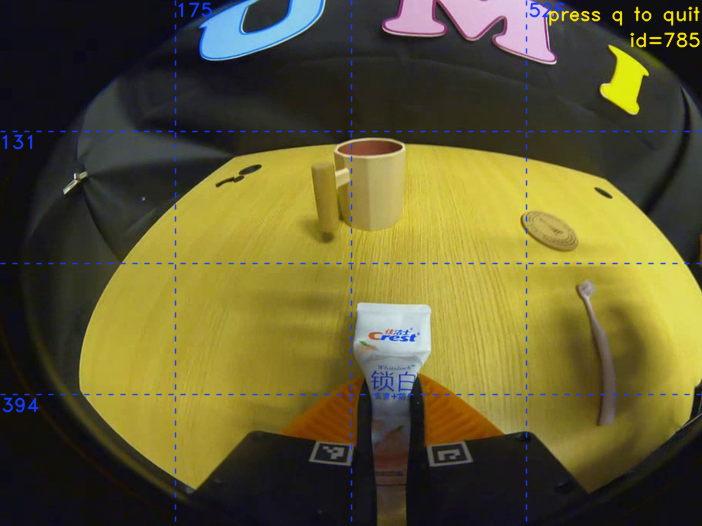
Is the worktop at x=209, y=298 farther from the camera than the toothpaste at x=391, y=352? Yes
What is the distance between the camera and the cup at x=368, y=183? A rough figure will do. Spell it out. Two hundred forty-three millimetres
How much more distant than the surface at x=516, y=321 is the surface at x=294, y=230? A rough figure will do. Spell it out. One hundred twenty-six millimetres
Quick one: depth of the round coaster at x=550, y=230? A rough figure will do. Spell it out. Two hundred fifty-eight millimetres
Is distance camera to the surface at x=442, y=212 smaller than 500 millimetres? Yes
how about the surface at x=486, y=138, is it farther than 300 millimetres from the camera Yes
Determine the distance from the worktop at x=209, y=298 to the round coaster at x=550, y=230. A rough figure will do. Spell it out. Four hundred thirty-nine millimetres
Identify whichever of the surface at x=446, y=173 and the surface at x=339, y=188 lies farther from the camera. The surface at x=446, y=173
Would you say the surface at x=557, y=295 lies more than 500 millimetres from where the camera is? No
